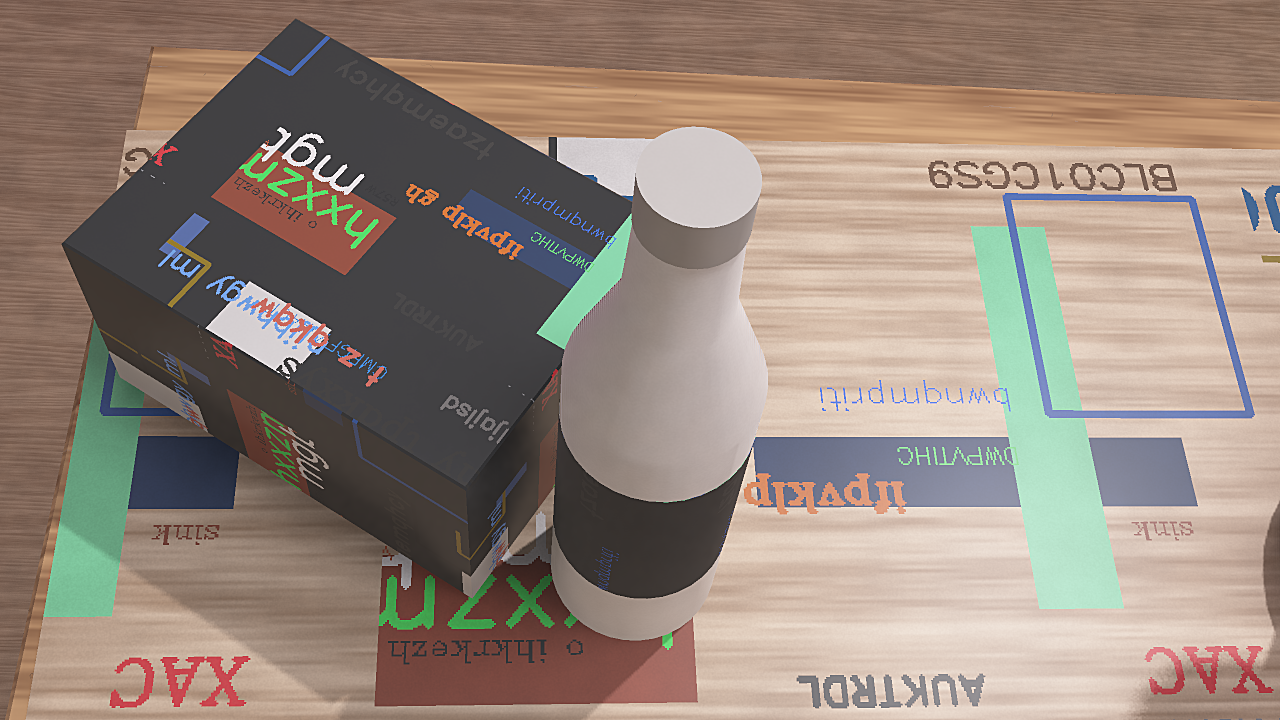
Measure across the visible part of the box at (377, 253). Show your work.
Physical size: about 14.9 cm
Edges: (249, 458), (467, 112)
Size in pixels = sqrt((467 - 249)^2 + (458 - 112)^2) = 409 px
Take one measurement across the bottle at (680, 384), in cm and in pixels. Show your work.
Physical size: about 5.9 cm
Edges: (561, 376), (767, 390)
Size in pixels = sqrt((767 - 561)^2 + (390 - 376)^2) = 206 px
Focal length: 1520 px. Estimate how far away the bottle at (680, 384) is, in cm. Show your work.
Depth = focal length * physical size / size in pixels = 1520 * 5.9 / 206 = 43.5 cm
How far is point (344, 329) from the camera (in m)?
0.49
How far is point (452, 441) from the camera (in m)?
0.48
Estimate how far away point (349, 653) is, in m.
0.53
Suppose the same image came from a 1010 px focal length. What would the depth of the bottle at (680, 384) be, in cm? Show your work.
Depth = focal length * physical size / size in pixels = 1010 * 5.9 / 206 = 28.9 cm
